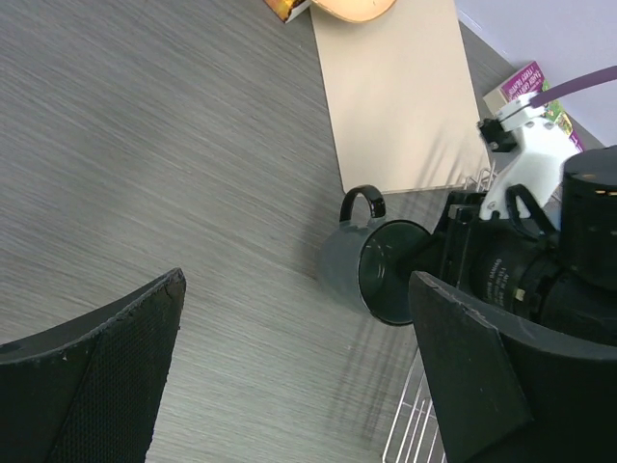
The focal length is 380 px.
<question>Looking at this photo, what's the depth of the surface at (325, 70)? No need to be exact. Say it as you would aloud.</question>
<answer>Eighteen inches.</answer>
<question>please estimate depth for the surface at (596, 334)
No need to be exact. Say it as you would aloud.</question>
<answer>Seven inches.</answer>
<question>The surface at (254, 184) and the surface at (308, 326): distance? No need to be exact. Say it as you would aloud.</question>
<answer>Six inches.</answer>
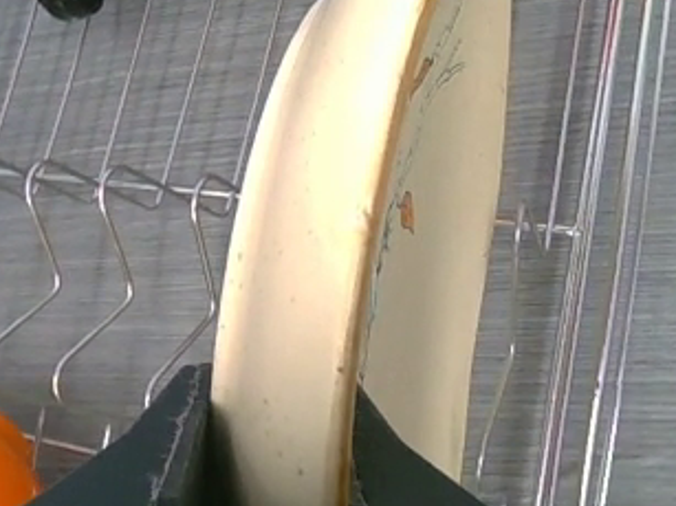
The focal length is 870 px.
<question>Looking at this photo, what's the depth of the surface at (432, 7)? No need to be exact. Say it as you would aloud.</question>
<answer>Five inches.</answer>
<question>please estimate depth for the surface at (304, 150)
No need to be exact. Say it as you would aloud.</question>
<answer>Four inches.</answer>
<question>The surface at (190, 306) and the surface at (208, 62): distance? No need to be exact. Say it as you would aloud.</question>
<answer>Four inches.</answer>
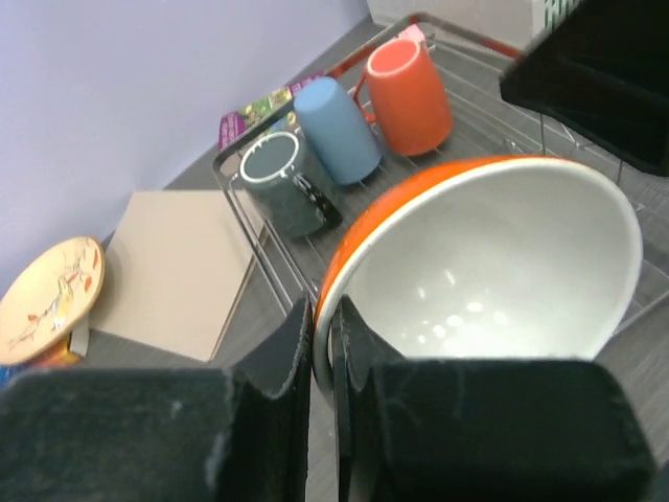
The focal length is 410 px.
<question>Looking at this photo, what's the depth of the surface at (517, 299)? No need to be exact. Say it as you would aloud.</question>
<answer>Seven inches.</answer>
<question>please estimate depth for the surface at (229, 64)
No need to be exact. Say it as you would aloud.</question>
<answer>Twenty-six inches.</answer>
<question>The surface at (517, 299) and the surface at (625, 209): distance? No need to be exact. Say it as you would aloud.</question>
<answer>Two inches.</answer>
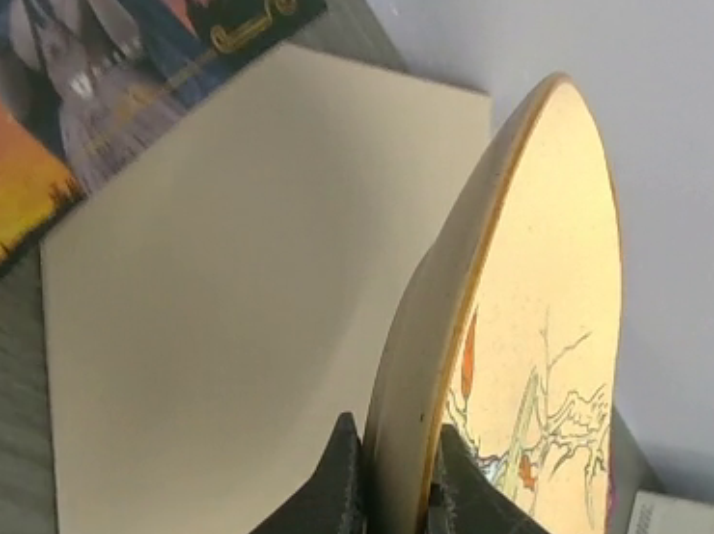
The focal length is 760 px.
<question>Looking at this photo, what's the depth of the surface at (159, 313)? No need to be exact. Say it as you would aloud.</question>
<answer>Ten inches.</answer>
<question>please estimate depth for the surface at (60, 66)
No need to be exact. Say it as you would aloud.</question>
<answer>Eight inches.</answer>
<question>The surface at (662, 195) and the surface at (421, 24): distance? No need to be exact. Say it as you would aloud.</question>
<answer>Six inches.</answer>
